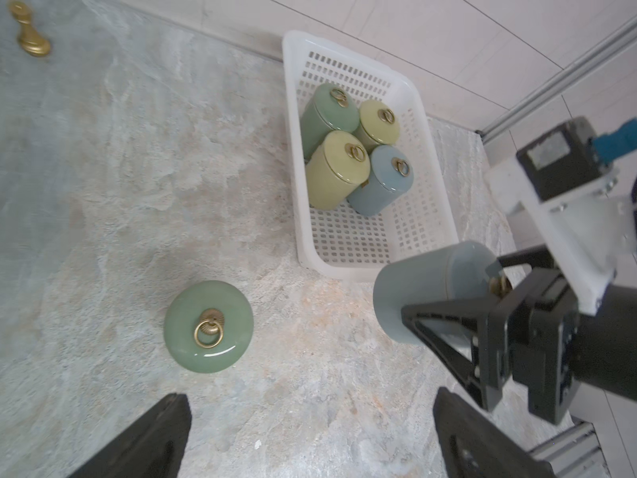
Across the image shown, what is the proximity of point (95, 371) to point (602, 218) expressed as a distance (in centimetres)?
40.4

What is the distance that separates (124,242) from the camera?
301 mm

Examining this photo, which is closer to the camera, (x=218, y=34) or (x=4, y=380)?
(x=4, y=380)

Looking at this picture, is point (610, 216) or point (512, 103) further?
point (512, 103)

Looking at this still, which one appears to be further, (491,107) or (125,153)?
(491,107)

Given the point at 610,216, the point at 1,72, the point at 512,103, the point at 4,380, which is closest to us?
the point at 610,216

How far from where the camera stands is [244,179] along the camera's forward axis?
39.4 cm

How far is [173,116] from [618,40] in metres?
0.880

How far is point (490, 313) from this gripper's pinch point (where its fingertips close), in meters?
0.112

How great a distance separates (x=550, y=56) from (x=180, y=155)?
2.606ft

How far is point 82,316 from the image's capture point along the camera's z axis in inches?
10.39

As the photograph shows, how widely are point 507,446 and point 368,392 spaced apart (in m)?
0.349

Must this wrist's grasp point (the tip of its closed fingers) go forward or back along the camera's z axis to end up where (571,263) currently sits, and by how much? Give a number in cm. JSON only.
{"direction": "forward", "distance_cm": 4.7}

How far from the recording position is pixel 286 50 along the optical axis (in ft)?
1.225

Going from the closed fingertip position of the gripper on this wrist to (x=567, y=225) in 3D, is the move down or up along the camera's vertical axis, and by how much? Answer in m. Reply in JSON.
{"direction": "up", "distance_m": 0.060}

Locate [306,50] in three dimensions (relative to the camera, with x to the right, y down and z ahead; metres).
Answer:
(-0.018, -0.268, 0.418)

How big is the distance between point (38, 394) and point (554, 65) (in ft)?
3.372

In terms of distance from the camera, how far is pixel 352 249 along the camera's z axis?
17.36 inches

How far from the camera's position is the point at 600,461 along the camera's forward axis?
54.3 cm

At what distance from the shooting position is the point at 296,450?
1.025 ft

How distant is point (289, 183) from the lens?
0.430 m

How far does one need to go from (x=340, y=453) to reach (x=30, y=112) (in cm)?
52.6

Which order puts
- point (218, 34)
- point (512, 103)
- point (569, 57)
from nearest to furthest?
point (218, 34) < point (569, 57) < point (512, 103)

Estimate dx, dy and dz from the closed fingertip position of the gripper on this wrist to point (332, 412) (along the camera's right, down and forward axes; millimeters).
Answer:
(20, 161, 253)

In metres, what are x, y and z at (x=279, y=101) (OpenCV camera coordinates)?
(-0.069, -0.223, 0.472)

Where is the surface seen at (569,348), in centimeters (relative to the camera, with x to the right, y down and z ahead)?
(13.5, 5.5, 14.4)

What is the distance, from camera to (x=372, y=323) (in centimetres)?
41.6
